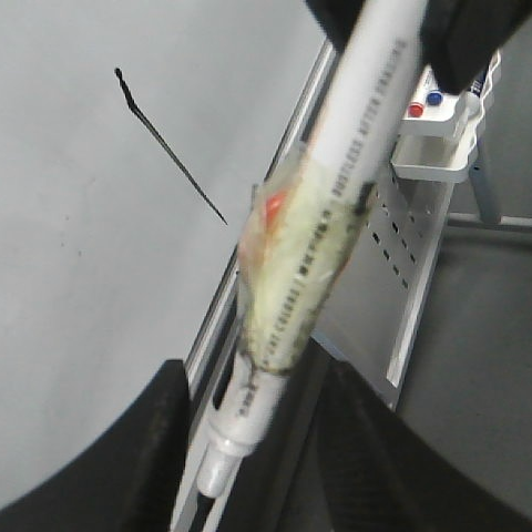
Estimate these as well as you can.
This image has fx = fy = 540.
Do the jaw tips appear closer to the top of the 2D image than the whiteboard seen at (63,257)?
no

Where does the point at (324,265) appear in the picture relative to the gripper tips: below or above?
above

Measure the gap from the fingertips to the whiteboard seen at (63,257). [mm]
192 mm

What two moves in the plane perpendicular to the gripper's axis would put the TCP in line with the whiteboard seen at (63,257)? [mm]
left by 95 mm; down by 33 mm

